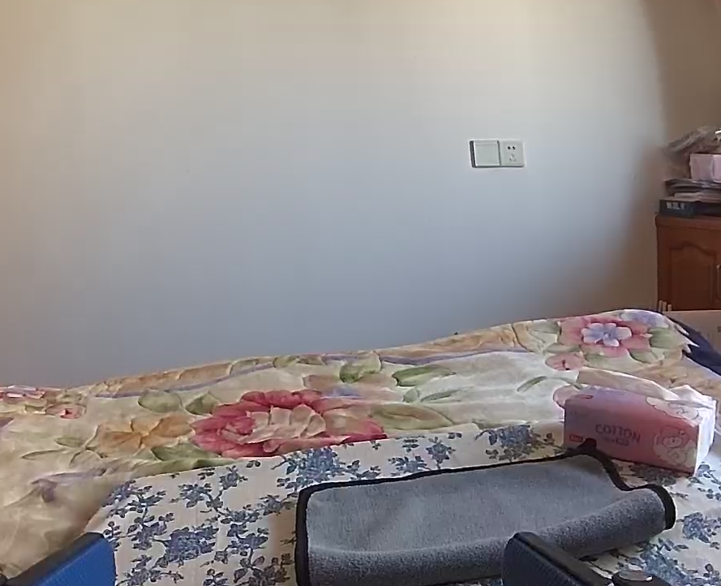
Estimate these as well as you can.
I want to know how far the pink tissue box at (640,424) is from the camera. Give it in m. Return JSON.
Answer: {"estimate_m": 0.562}
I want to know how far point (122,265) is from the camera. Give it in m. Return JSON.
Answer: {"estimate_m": 1.773}
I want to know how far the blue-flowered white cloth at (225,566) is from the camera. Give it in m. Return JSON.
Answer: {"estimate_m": 0.437}
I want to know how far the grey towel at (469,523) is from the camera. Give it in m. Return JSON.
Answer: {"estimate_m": 0.468}
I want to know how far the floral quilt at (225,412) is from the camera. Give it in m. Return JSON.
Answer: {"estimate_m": 0.893}
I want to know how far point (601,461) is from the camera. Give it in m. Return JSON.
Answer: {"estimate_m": 0.543}
